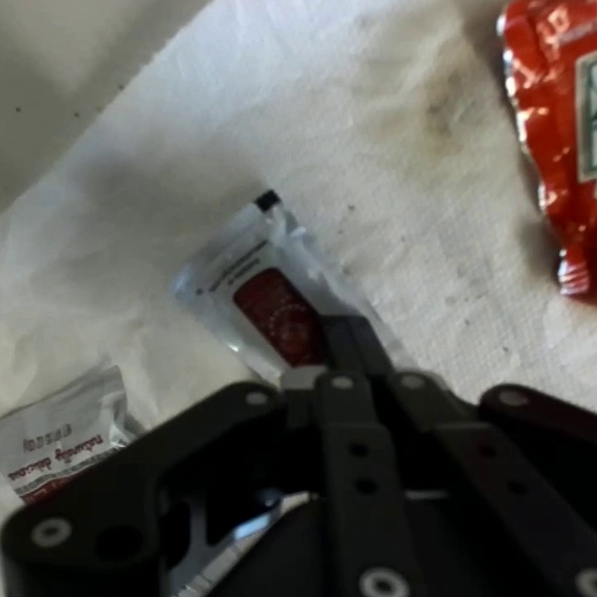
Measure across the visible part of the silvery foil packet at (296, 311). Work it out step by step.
Actual size ≈ 3.8 cm
Opposite edges: (242, 359), (341, 273)
Apparent size = √((341 - 242)² + (359 - 273)²) = 131 px
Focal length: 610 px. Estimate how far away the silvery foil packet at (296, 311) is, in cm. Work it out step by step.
Depth = focal length · actual size / apparent size = 610 · 3.8 / 131 = 17.7 cm
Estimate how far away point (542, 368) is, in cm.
16.2
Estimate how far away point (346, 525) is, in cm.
7.8
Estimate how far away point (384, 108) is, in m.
0.145
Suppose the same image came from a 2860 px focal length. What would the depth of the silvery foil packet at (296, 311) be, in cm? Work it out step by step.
Depth = focal length · actual size / apparent size = 2860 · 3.8 / 131 = 83.0 cm
